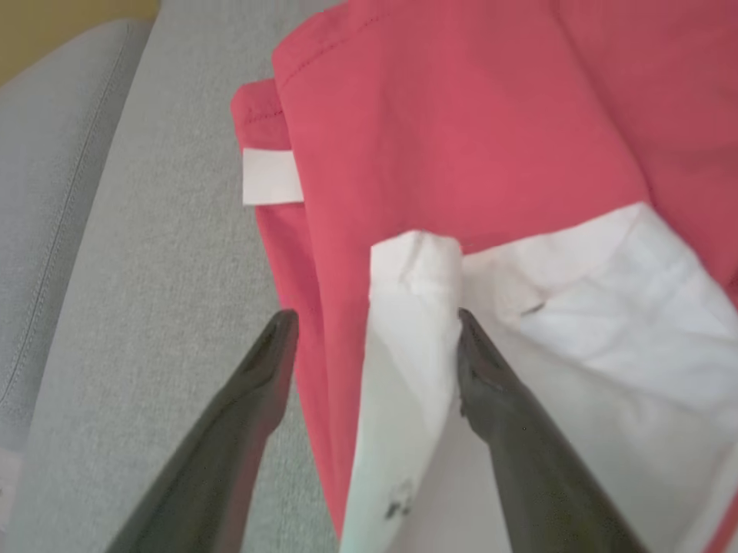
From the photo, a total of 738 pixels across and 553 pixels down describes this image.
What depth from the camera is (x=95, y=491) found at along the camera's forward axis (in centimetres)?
16.8

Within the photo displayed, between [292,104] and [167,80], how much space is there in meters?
0.169

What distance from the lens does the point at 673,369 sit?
0.076m

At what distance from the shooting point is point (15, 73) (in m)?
0.646

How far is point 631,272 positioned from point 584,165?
1.53 inches

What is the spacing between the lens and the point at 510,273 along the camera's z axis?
107 millimetres

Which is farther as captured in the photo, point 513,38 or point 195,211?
point 195,211

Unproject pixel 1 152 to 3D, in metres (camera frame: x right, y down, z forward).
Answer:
(-0.445, -0.151, 0.443)

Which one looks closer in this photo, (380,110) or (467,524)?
(467,524)

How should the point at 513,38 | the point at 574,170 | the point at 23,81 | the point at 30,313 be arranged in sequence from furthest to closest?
the point at 23,81, the point at 30,313, the point at 513,38, the point at 574,170

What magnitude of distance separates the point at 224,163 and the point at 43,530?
0.701ft

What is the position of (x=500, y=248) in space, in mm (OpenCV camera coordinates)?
(39, -8, 111)

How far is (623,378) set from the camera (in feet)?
0.269

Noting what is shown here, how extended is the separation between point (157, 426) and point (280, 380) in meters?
0.114

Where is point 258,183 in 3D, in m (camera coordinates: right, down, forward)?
(-0.046, -0.039, 0.157)

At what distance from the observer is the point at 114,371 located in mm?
188

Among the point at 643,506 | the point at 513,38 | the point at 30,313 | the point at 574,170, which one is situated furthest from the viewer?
the point at 30,313

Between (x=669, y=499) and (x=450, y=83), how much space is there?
135 mm

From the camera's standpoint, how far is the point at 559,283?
99 mm

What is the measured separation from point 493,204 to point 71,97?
535mm

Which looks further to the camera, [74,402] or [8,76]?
[8,76]

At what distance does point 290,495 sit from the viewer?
124mm

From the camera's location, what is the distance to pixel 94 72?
0.446 metres
